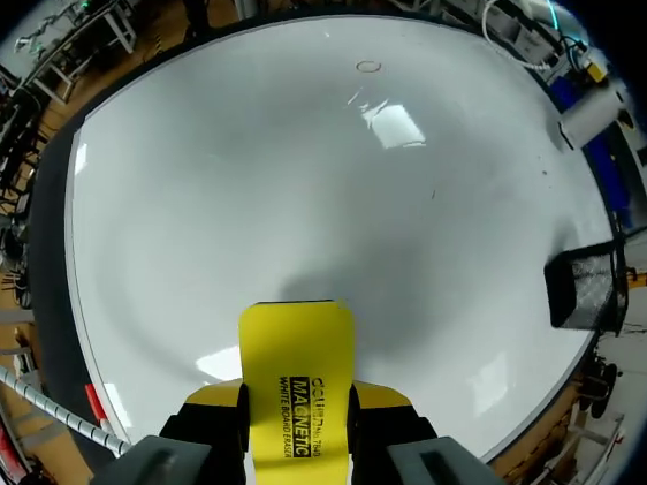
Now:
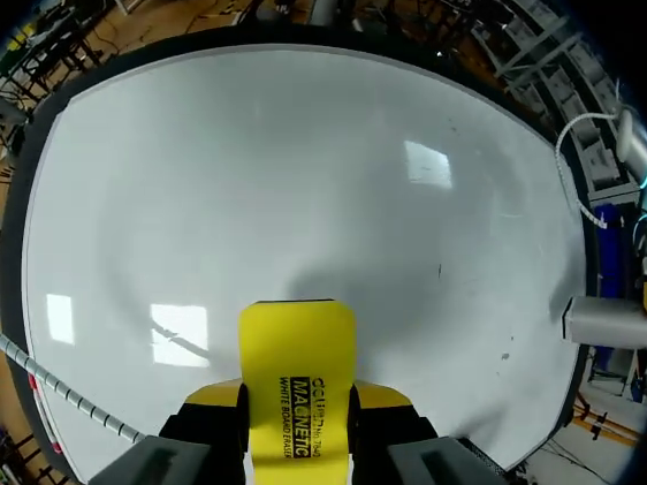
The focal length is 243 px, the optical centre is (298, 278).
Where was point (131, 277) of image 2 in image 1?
[235, 176]
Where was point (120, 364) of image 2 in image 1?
[239, 277]
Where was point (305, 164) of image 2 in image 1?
[344, 74]
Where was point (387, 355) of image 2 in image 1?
[472, 172]
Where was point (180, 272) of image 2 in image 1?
[289, 152]
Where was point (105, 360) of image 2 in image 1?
[215, 286]
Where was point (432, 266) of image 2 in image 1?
[458, 114]
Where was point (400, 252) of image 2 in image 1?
[434, 108]
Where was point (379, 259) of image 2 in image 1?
[425, 113]
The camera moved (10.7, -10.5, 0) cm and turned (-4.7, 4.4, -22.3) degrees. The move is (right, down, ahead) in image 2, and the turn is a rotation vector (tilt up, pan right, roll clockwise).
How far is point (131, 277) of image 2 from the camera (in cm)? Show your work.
In image 1: (235, 176)
Lens distortion: too large to triangulate
Depth ≈ 15.9 cm
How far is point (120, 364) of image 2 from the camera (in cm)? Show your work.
In image 1: (239, 277)
Lens distortion: too large to triangulate
Depth ≈ 15.7 cm
